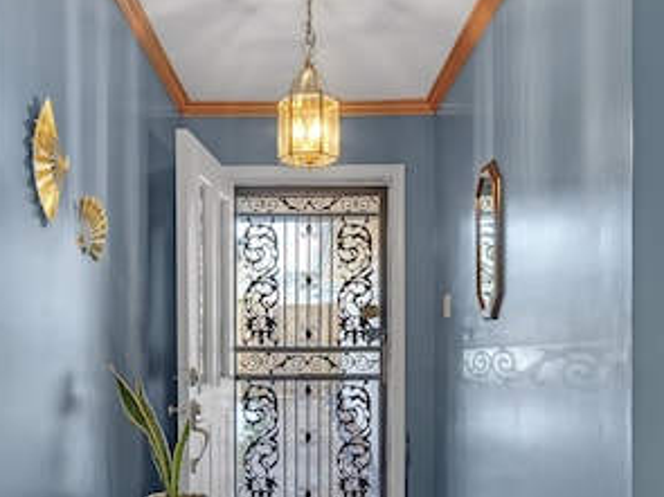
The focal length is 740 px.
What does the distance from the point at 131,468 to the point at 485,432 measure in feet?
4.56

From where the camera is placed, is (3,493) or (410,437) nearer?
(3,493)

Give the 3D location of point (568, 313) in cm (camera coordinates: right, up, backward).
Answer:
(62, -18, -194)

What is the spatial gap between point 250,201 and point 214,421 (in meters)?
1.47

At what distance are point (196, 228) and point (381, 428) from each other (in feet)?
5.75

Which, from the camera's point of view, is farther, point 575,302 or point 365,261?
point 365,261

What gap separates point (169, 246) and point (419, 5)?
169cm

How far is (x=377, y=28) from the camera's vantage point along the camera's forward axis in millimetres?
3154

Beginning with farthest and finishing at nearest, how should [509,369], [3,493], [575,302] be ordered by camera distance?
[509,369], [575,302], [3,493]

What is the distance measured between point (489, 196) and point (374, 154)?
4.70 feet

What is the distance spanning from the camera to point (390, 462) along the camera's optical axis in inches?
157

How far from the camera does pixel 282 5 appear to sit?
9.56 ft

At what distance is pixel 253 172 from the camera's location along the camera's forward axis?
4.05 metres

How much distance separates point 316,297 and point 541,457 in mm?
2299

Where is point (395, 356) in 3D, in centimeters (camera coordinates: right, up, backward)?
(35, -61, -404)

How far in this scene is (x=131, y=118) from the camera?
2.96m

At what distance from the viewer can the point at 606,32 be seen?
1.77 metres

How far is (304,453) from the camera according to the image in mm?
4247

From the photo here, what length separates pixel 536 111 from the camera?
228cm

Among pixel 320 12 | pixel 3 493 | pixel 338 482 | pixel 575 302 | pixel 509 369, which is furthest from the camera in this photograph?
pixel 338 482

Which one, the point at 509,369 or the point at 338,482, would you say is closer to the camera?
the point at 509,369

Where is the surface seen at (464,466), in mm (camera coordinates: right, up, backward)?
(586, -970, -3184)

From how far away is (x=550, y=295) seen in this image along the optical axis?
6.85 ft
